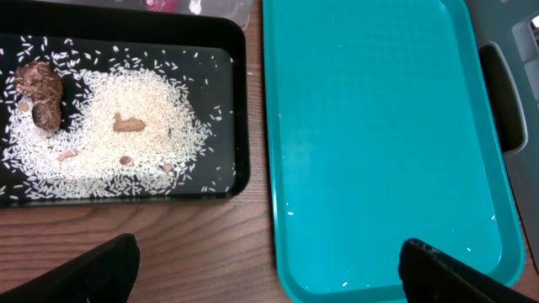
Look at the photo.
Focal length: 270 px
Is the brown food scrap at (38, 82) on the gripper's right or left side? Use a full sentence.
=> To bring the tool in line with the brown food scrap at (38, 82), nudge it left.
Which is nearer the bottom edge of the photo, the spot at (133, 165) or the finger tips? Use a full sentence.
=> The finger tips are nearer the bottom of the photo than the spot at (133, 165).
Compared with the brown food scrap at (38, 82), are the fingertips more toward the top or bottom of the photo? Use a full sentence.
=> The fingertips are nearer the bottom of the photo than the brown food scrap at (38, 82).
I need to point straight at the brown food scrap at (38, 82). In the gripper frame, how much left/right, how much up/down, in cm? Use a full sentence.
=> To line the gripper up with the brown food scrap at (38, 82) in its own frame, it should move 20.7 centimetres left and 2.2 centimetres up.
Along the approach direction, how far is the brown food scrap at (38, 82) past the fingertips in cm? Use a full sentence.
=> In the gripper's forward direction, the gap from the tips to the brown food scrap at (38, 82) measures 17.4 centimetres.
